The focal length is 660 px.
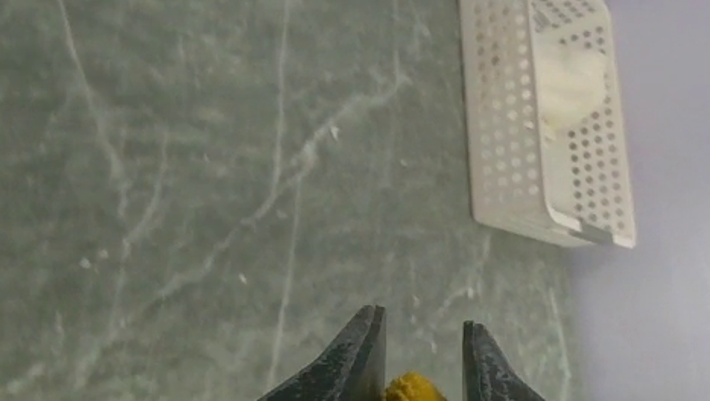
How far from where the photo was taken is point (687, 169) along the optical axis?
26.70 inches

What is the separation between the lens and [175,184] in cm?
39.5

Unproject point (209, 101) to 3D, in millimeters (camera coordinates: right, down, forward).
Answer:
(-86, -60, 424)

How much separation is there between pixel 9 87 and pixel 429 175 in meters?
0.322

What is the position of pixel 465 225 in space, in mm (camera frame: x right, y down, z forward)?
(103, 23, 595)

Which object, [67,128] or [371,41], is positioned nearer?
[67,128]

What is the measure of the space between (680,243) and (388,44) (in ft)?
1.279

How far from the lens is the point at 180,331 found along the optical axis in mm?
375

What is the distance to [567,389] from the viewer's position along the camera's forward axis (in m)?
0.673

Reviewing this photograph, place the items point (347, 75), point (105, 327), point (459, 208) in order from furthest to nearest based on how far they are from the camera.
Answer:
point (459, 208) → point (347, 75) → point (105, 327)

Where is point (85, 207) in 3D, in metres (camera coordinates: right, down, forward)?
(-0.134, 0.005, 0.356)

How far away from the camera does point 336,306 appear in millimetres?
462

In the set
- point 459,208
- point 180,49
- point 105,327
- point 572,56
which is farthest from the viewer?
point 572,56

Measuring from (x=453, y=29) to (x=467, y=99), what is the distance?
7.2 centimetres

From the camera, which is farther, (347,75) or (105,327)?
(347,75)

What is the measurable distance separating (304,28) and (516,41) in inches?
8.28

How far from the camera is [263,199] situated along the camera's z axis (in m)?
0.437

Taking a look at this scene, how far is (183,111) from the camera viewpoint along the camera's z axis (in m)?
0.410

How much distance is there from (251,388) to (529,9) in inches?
16.19

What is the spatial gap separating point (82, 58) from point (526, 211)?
355 millimetres

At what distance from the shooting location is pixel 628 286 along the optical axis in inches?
28.38

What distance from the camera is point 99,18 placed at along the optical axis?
0.386m

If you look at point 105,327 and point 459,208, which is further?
point 459,208
